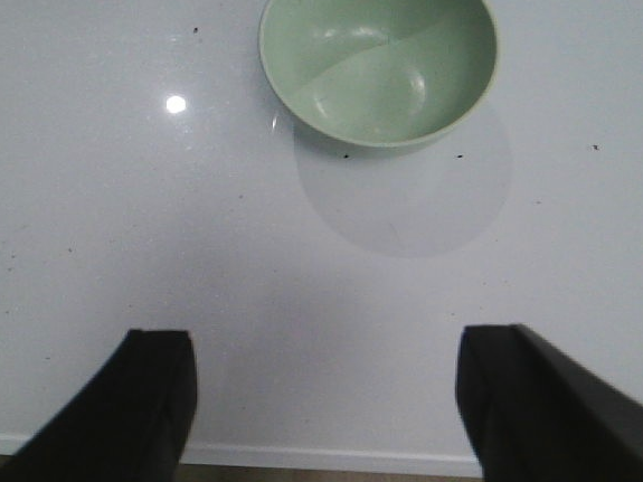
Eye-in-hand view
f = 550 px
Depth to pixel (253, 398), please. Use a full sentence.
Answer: The photo places pixel (253, 398) at a depth of 11.9 in.
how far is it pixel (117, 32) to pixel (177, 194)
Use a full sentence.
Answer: Measured in 3D, the distance from pixel (117, 32) to pixel (177, 194) is 5.0 in.
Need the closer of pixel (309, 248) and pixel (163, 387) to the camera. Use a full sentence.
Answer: Of pixel (309, 248) and pixel (163, 387), nearest the camera position is pixel (163, 387).
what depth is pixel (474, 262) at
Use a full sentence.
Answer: In camera coordinates, pixel (474, 262) has a depth of 12.9 in.
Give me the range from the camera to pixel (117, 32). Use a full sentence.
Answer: Pixel (117, 32) lies at roughly 14.5 in from the camera.
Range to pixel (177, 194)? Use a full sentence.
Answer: The depth of pixel (177, 194) is 13.2 in.
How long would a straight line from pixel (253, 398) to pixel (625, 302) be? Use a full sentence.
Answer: Taking depth into account, pixel (253, 398) and pixel (625, 302) are 8.6 in apart.
